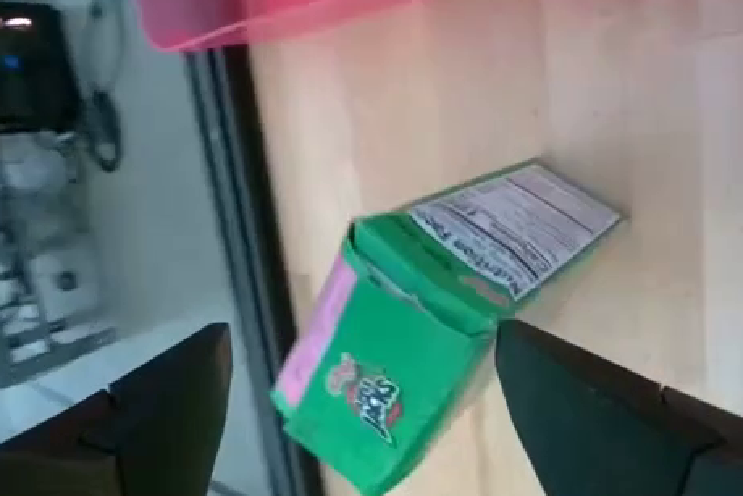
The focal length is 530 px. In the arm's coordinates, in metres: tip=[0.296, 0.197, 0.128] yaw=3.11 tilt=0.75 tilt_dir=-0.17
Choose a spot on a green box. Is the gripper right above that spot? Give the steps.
Green box: pixel (430, 332)
Spot straight below the gripper: (376, 330)
Offset right in the image: about 0.012 m
Offset up in the image: about 0.002 m
Image right, in the arm's axes = (cos(yaw), sin(yaw)) = (cos(3.11), sin(3.11)) = (-1.000, 0.032)
Image up, in the arm's axes = (-sin(yaw), cos(yaw)) = (-0.032, -1.000)
Move = offset right * image right + offset up * image up = 0.012 * (-1.000, 0.032) + 0.002 * (-0.032, -1.000) = (-0.012, -0.002) m
Goal = tip + move = (0.296, 0.197) + (-0.012, -0.002) = (0.284, 0.195) m
Distance to move = sqrt((-0.012)^2 + (-0.002)^2) = 0.012 m
Lined up (within 0.02 m)? 0.012 < 0.02, so yes
